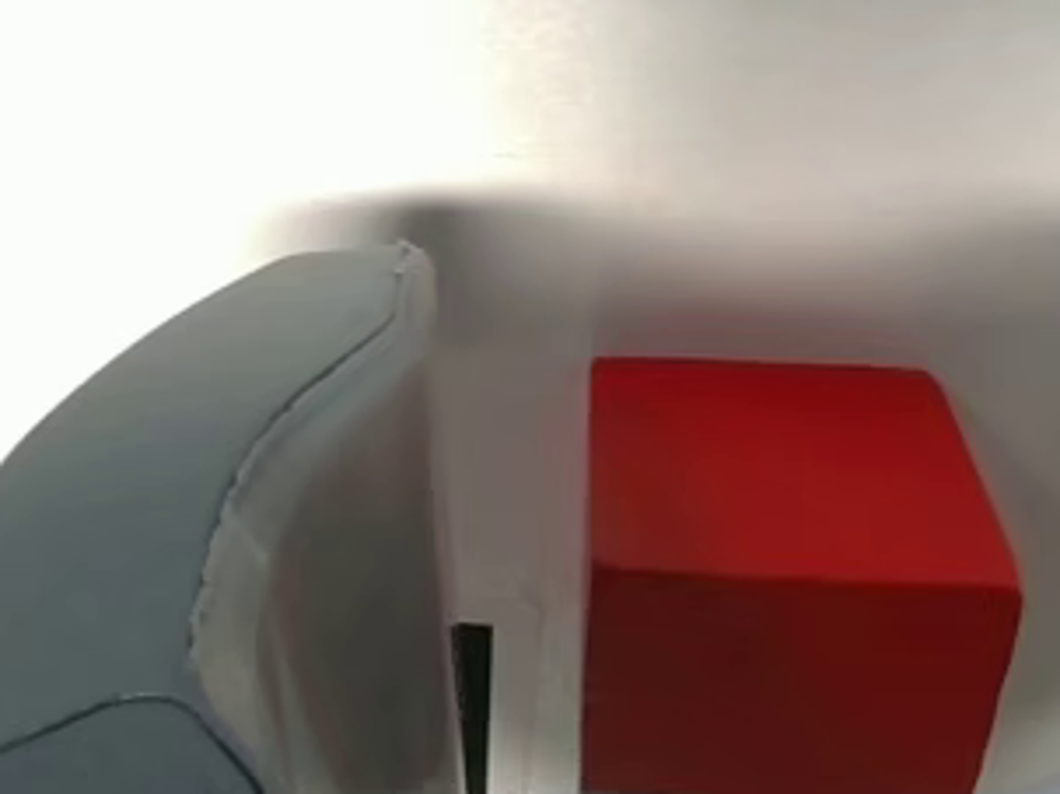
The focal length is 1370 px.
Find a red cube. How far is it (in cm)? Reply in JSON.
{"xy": [799, 561], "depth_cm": 12.5}
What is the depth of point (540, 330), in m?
0.161
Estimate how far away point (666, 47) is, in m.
0.142
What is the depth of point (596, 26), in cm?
14.1
